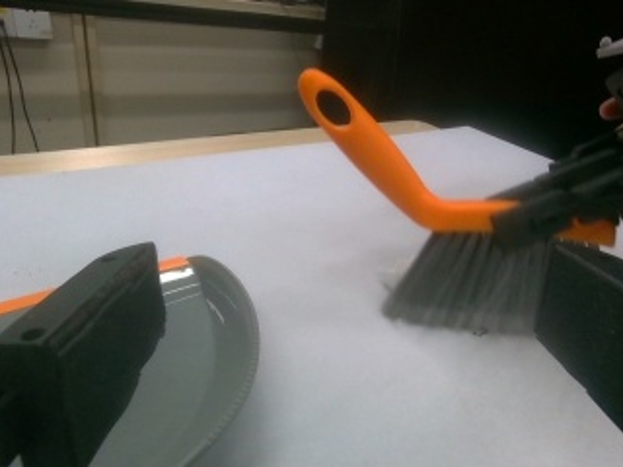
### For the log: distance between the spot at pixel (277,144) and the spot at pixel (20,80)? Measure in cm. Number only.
103.2

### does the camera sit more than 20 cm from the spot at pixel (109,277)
nope

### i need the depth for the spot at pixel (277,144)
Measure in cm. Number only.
54.5

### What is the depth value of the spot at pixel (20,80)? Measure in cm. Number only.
116.2

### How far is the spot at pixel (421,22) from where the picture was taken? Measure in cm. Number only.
140.6

